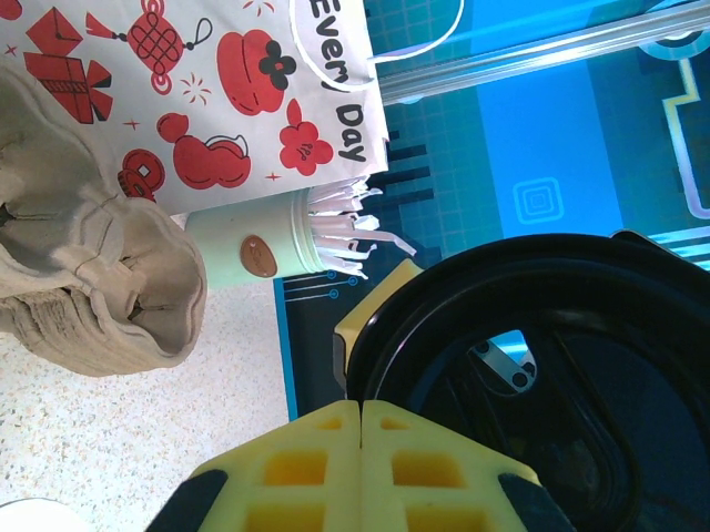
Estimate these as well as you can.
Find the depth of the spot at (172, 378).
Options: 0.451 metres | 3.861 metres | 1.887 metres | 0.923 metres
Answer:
0.451 metres
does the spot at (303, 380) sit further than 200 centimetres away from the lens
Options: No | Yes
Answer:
No
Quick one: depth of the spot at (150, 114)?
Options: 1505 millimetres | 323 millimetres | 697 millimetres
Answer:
323 millimetres
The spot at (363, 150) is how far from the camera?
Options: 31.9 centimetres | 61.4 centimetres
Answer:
31.9 centimetres
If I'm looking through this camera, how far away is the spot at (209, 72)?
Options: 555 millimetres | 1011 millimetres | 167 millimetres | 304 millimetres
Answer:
304 millimetres
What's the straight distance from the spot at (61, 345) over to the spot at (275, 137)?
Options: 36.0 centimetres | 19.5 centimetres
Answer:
19.5 centimetres
